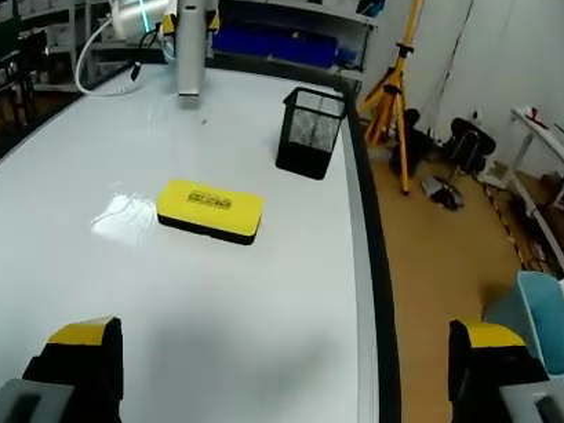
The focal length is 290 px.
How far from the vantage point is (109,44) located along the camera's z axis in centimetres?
180.0

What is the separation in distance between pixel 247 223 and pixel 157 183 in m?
0.145

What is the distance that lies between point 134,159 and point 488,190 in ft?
8.689

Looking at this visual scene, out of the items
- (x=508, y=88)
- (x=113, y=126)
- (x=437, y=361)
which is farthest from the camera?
(x=508, y=88)

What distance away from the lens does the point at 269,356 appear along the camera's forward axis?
0.212 meters

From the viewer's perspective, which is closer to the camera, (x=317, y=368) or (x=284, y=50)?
(x=317, y=368)

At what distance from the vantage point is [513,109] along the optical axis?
5.424 feet

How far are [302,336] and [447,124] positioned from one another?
2.908 meters

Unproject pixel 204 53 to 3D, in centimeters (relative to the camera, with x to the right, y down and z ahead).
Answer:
(-12.8, -25.8, 41.3)

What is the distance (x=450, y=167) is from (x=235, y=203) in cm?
254.8

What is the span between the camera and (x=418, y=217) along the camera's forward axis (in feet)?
5.470

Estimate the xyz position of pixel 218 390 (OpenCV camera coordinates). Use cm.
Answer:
(-4.7, 13.4, 18.4)

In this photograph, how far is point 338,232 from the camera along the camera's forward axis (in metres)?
0.329

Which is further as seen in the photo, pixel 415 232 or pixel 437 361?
pixel 415 232

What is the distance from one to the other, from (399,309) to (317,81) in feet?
3.263

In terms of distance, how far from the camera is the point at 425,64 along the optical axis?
6.924 feet

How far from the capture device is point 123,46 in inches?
70.07

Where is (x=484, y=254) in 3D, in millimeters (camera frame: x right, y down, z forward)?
(1268, 284, 1490)

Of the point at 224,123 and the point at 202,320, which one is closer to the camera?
the point at 202,320

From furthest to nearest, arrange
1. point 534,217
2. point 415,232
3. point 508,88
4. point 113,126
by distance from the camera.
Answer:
point 508,88 > point 534,217 > point 415,232 > point 113,126

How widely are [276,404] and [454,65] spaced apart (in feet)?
9.328

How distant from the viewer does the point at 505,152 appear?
2.461m

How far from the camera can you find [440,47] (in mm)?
1974
